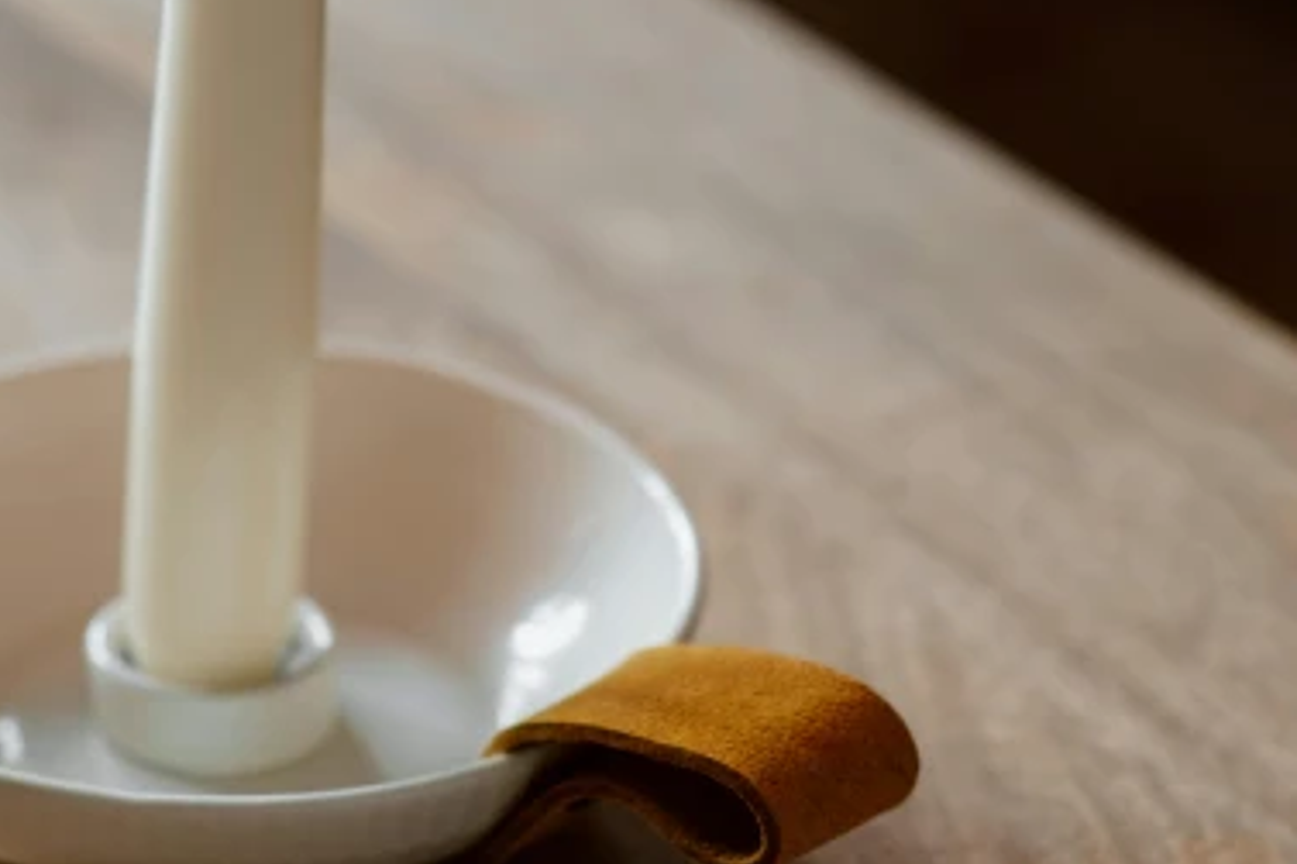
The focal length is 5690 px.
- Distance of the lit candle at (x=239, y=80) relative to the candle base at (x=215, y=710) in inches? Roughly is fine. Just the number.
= 3
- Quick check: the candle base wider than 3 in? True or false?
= False
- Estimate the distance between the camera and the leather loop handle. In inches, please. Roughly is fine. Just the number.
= 27
